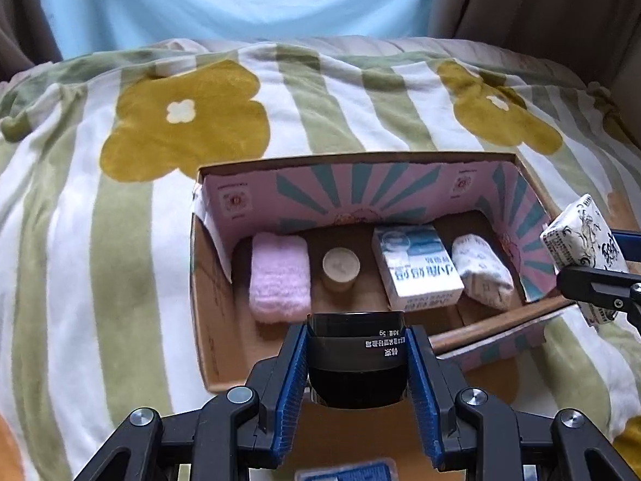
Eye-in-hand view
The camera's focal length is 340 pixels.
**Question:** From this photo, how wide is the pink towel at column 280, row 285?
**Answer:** 5.1cm

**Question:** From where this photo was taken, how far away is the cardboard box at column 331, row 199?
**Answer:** 31.4cm

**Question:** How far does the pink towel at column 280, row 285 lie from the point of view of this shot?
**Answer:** 27.5cm

